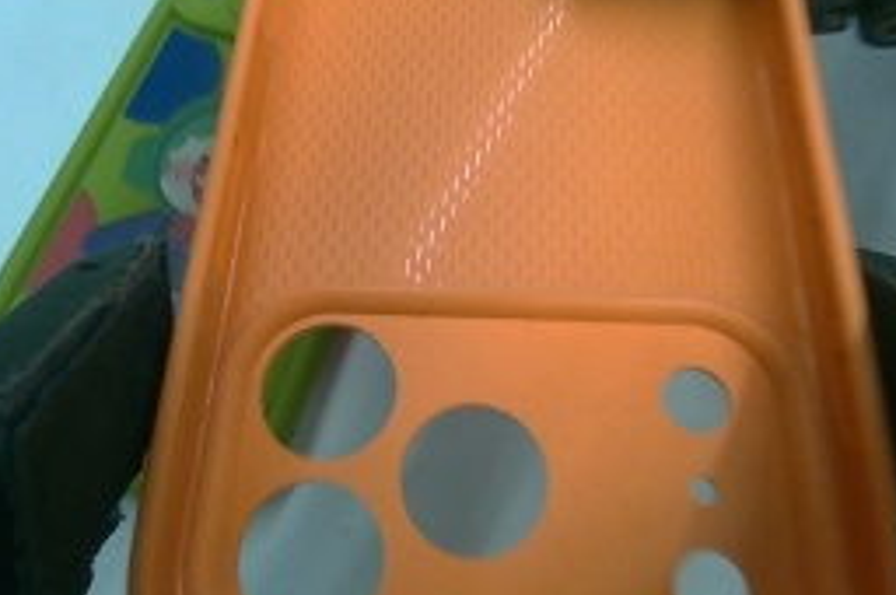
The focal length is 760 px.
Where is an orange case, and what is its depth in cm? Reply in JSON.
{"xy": [526, 187], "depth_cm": 8.9}
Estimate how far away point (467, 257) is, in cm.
8.6
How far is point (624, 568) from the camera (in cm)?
7.5
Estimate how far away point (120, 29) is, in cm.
21.5
